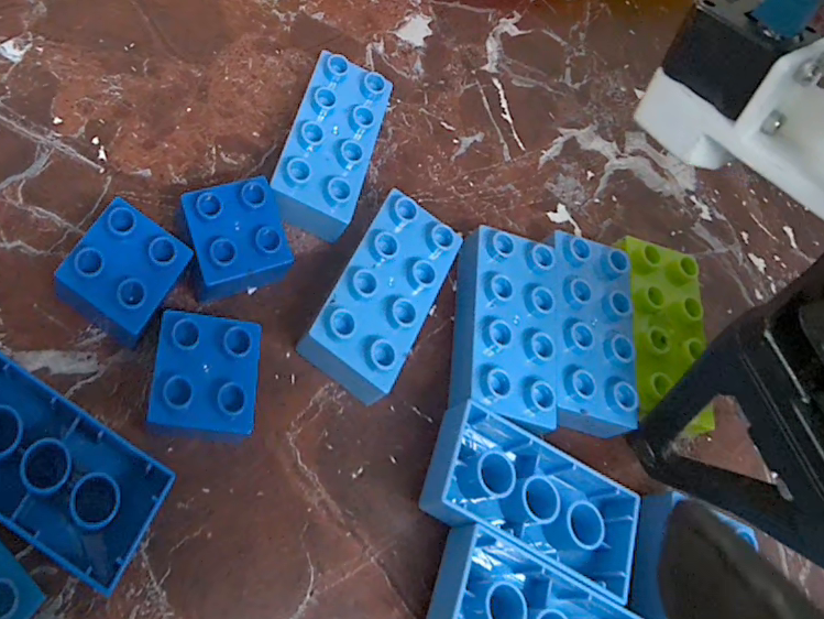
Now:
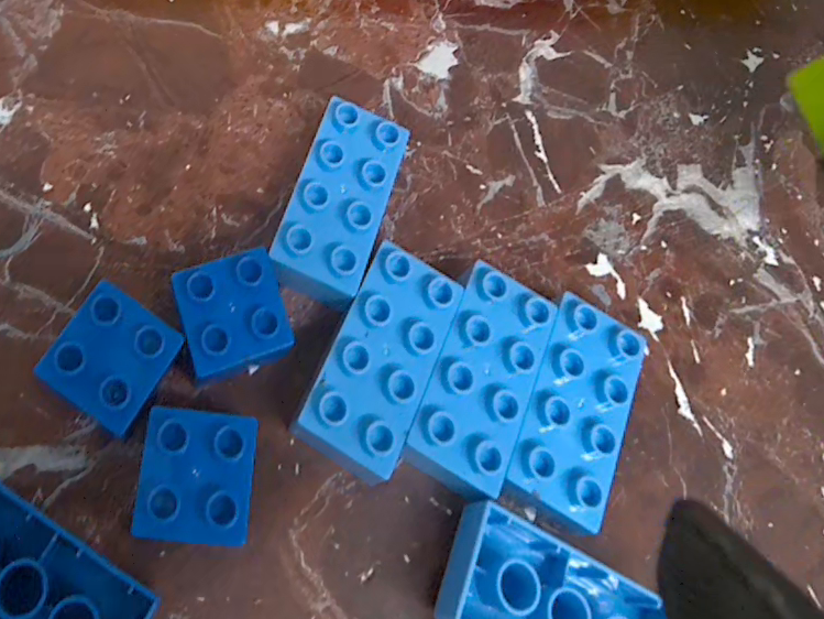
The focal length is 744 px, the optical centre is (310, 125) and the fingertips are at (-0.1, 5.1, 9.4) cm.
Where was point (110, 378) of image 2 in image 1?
[127, 281]
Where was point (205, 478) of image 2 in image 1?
[215, 373]
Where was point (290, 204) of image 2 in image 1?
[288, 142]
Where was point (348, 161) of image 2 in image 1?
[340, 105]
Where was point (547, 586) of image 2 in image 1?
[520, 476]
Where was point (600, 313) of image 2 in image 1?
[561, 254]
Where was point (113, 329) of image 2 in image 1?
[130, 239]
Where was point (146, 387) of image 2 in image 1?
[160, 291]
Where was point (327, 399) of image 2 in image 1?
[337, 315]
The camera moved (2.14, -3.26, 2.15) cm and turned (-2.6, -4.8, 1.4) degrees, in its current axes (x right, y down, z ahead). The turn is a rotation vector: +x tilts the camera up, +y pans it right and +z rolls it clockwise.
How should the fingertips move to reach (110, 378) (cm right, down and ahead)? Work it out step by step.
Match in image 1: (127, 281)
Lens distortion: small
With the camera's turn undone = (127, 281) rotated by (2.6, 4.8, -1.4) degrees = (197, 247)
Shift in y = 247 - 378 = -131 px
Pixels from centre = 247 - 125 = 122 px
Depth = (focal length · move down - pixels from centre · move ahead) / shift = (744 · (-3.26) - 122 · 2.15) / (-131) = (-2425.44 - 262.3) / (-131) = -2687.74 / (-131) = 20.5 cm
Right of the camera ≈ -5.5 cm
Down from the camera ≈ 6.5 cm
Offset = (right, down, depth) - fingertips = (-5.5, 6.5, 20.5) - (-0.1, 5.1, 9.4) = (-5.4, 1.4, 11.1) cm
Between the fingers? no
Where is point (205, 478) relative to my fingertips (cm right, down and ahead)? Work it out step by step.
Match in image 1: (215, 373)
Lens distortion: small
With the camera's turn undone = (215, 373) rotated by (2.6, 4.8, -1.4) degrees = (284, 336)
Shift in y = 336 - 478 = -142 px
Pixels from centre = 336 - 125 = 211 px
Depth = (focal length · move down - pixels from centre · move ahead) / shift = (744 · (-3.26) - 211 · 2.15) / (-142) = (-2425.44 - 453.65) / (-142) = -2879.09 / (-142) = 20.3 cm
Right of the camera ≈ -2.9 cm
Down from the camera ≈ 9.0 cm
Offset = (right, down, depth) - fingertips = (-2.9, 9.0, 20.3) - (-0.1, 5.1, 9.4) = (-2.8, 3.9, 10.9) cm
Between the fingers? no
